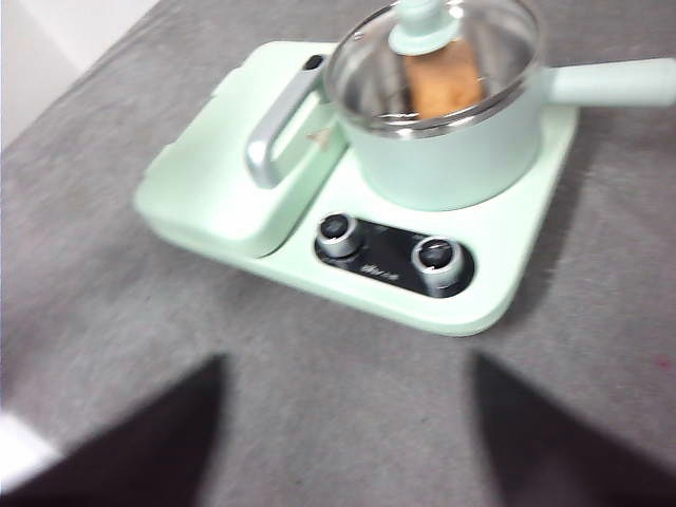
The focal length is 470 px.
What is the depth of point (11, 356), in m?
0.502
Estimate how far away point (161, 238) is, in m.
0.540
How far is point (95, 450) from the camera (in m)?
0.078
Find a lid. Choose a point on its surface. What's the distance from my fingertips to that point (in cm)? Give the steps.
Where the fingertips would meet: pixel (350, 366), depth ≈ 12.3 cm
Lid: pixel (372, 81), depth ≈ 38.7 cm
Forward = object depth - fingertip depth = 38.7 - 12.3 = 26.4 cm
Right of the fingertips ≈ 2.0 cm
Down from the fingertips ≈ -16.8 cm
Straight-line distance = sqrt(forward^2 + right^2 + down^2) = sqrt(26.4^2 + 2.0^2 + (-16.8)^2) = 31.4 cm
